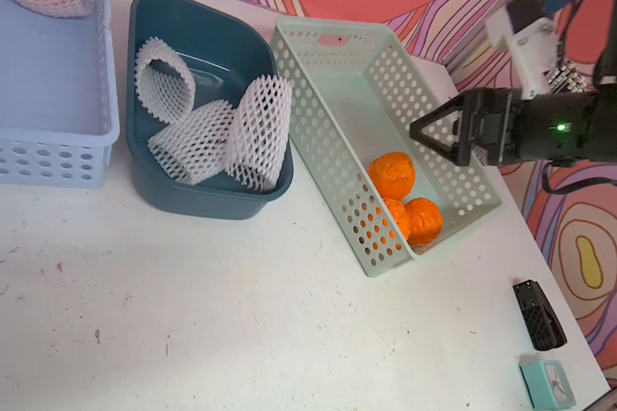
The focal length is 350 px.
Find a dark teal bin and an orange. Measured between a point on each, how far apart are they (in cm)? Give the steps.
Dark teal bin: pixel (224, 51), depth ≈ 45.3 cm
Orange: pixel (392, 170), depth ≈ 47.5 cm
Offset across the image ≈ 26.2 cm
Depth offset = 47.5 − 45.3 = 2.2 cm
Distance = √(offset across the image² + depth offset²) = √(26.2² + 2.2²) = 26.3 cm
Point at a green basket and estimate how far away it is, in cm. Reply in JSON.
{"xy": [360, 91], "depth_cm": 61.2}
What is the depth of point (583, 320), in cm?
67.3
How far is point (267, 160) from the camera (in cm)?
35.7
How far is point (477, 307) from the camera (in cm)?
52.6
